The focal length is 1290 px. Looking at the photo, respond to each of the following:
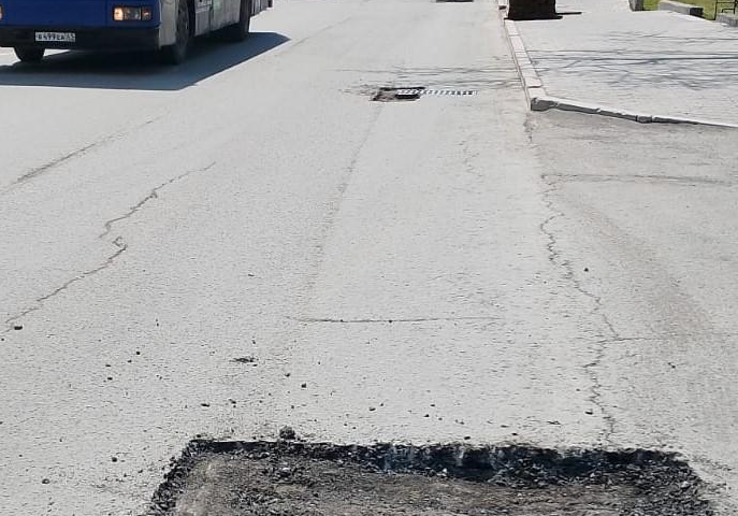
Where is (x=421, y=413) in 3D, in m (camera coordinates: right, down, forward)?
(0.20, 0.60, 5.06)

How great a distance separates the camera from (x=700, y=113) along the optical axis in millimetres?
13572

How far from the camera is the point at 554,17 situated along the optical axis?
3033 cm

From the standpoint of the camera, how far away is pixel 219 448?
15.3 feet

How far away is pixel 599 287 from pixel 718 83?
1016 cm

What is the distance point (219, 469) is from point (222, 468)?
0.02m

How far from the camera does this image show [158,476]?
4.37 meters

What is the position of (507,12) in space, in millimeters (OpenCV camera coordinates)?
(3319, -5991, 32029)

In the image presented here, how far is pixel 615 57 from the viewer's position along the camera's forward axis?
65.3ft

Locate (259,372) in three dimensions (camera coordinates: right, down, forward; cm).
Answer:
(-47, 49, 549)

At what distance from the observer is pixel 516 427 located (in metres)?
4.95

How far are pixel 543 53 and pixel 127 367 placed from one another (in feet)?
52.7

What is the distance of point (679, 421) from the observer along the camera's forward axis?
510cm

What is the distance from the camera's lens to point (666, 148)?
460 inches

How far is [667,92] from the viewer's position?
15.3 meters
